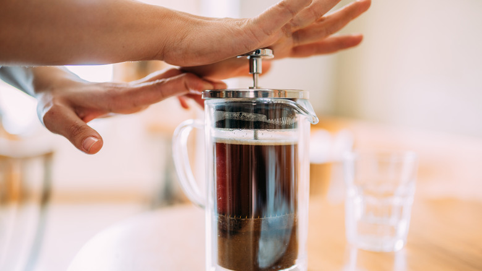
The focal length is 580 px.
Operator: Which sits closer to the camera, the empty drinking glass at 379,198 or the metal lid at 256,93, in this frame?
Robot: The metal lid
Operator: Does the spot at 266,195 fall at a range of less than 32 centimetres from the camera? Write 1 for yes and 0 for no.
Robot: 0
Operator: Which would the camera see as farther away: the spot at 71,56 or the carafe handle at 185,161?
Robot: The carafe handle at 185,161
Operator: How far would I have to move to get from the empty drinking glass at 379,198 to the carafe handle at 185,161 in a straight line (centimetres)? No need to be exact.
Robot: About 25 centimetres
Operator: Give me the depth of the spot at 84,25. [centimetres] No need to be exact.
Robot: About 52 centimetres
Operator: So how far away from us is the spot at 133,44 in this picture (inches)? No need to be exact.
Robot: About 21 inches
